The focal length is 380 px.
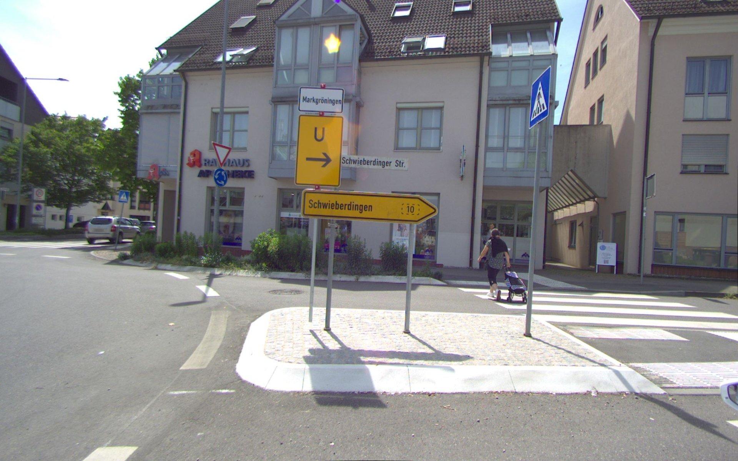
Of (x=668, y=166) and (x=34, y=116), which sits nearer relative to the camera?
(x=668, y=166)

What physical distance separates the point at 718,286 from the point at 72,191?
132ft

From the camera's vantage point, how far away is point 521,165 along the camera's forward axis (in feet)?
44.8

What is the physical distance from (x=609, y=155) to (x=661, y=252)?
4409mm

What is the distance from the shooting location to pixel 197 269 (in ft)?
37.8

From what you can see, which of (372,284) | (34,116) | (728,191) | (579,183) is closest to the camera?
(372,284)

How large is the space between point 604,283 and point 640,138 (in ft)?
23.0

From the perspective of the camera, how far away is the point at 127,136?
24.9 m

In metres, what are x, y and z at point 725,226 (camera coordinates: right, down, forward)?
(12.89, -0.24, 13.77)

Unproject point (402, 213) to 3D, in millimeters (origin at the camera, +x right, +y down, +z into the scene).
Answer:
(393, -239, 4813)

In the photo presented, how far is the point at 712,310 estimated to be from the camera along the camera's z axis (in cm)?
738

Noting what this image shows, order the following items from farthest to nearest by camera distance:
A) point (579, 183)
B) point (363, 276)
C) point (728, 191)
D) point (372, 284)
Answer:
point (579, 183) → point (728, 191) → point (363, 276) → point (372, 284)

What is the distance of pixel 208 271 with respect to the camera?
11.1m

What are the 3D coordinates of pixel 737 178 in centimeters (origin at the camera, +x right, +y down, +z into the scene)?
(1297, -188, 1342)

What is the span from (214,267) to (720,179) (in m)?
17.6

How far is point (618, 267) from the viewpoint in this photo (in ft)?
47.9

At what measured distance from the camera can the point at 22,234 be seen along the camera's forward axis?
80.9 ft

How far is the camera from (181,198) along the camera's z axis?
16559 mm

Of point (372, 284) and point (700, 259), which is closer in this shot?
point (372, 284)

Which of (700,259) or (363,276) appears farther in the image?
(700,259)

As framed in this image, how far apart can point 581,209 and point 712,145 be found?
621 cm

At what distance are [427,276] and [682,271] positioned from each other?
10.4 meters

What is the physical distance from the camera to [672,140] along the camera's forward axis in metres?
13.9
